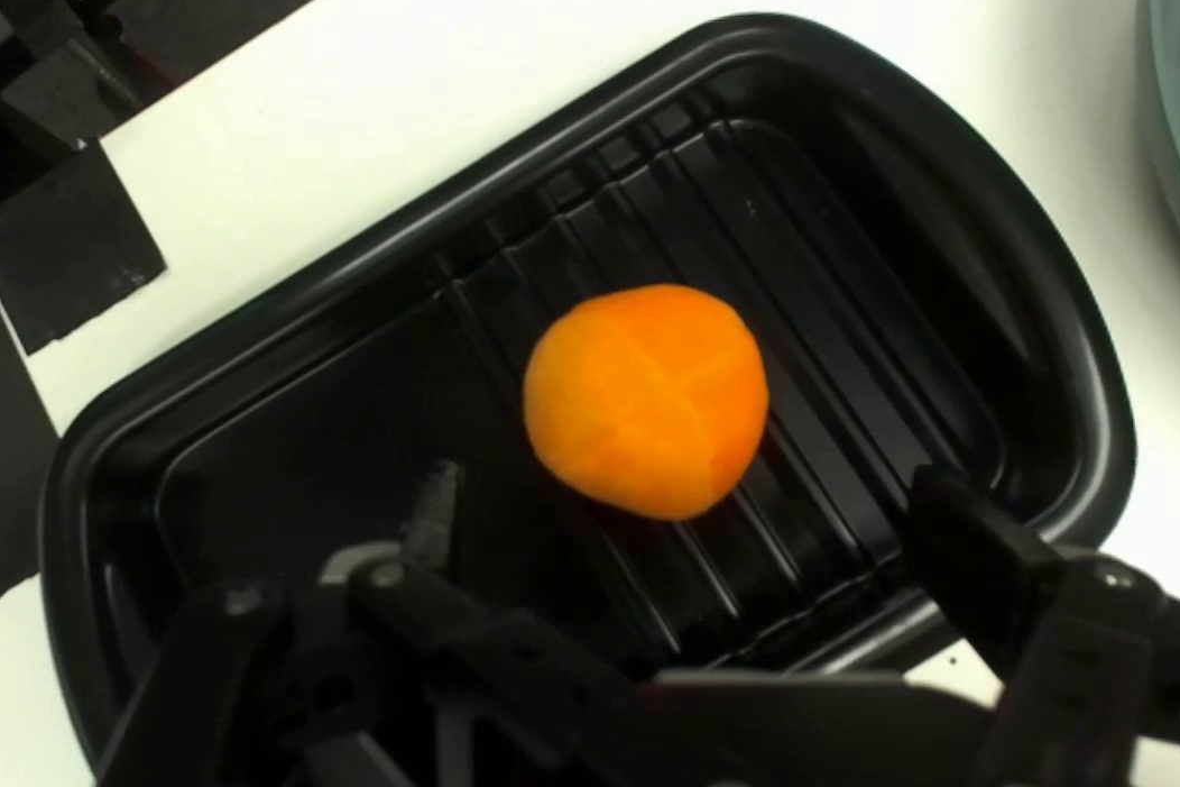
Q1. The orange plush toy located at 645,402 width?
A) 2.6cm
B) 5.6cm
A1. B) 5.6cm

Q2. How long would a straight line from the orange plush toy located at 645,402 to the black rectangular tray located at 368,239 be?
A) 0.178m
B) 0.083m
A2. B) 0.083m

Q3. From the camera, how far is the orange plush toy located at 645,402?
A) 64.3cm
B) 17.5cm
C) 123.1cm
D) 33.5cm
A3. B) 17.5cm

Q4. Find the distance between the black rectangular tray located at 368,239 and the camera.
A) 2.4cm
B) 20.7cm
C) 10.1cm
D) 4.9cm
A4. B) 20.7cm

